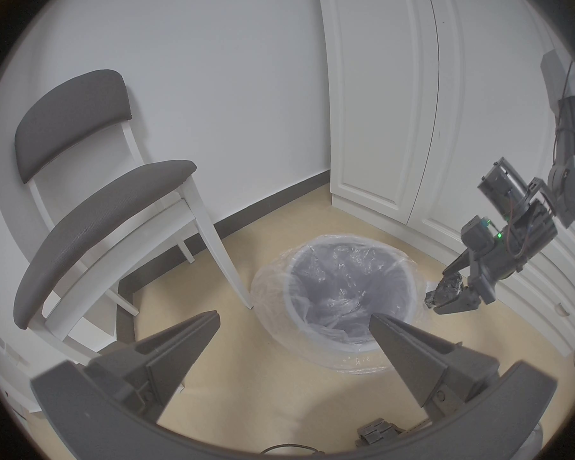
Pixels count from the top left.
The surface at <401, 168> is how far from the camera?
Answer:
approx. 477 mm
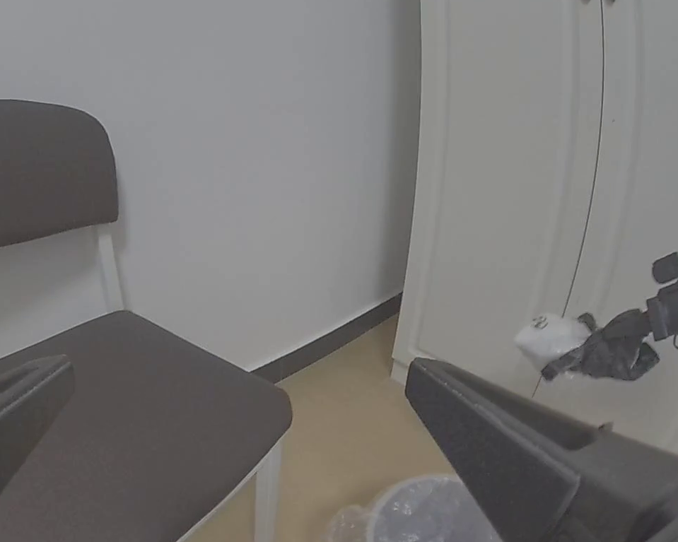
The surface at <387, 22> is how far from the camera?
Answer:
approx. 955 mm
